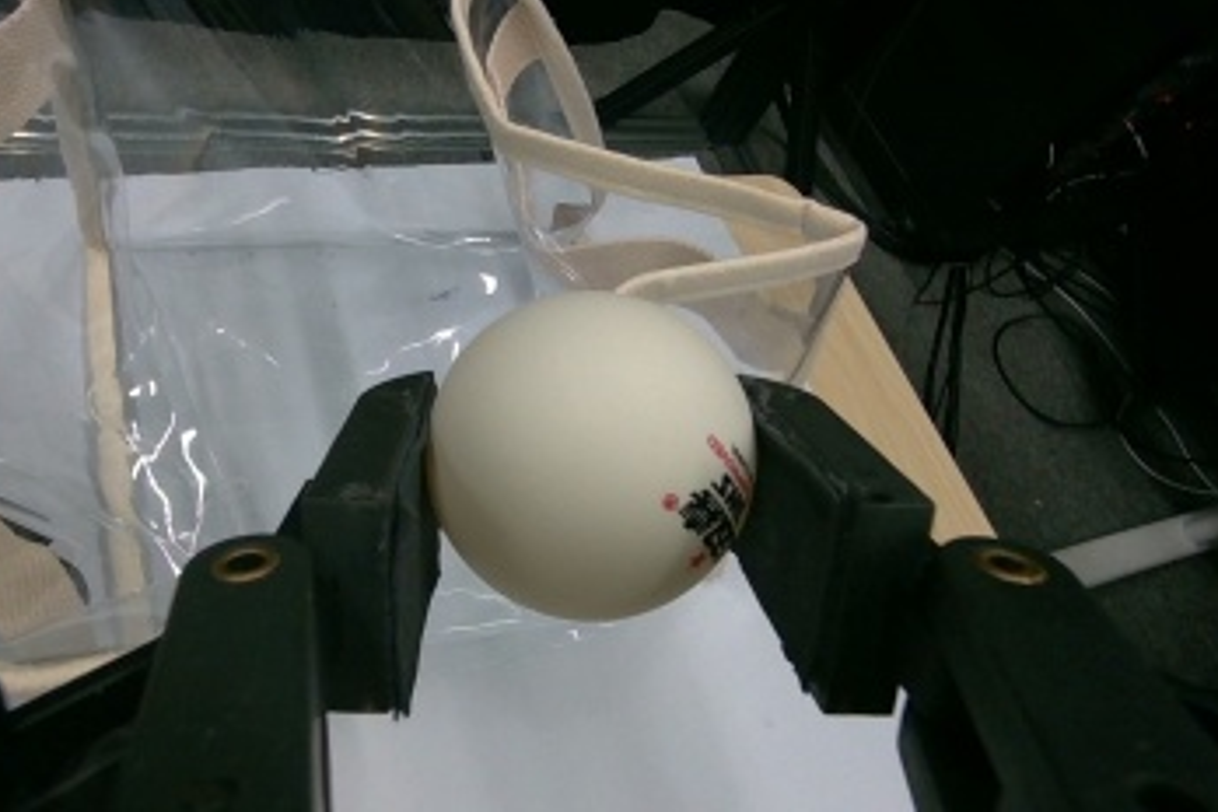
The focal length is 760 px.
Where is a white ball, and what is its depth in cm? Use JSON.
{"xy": [589, 439], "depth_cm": 7.9}
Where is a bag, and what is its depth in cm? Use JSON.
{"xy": [92, 337], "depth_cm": 32.2}
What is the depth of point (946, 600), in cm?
6.4
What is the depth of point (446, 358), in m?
0.37
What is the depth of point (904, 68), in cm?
129.3
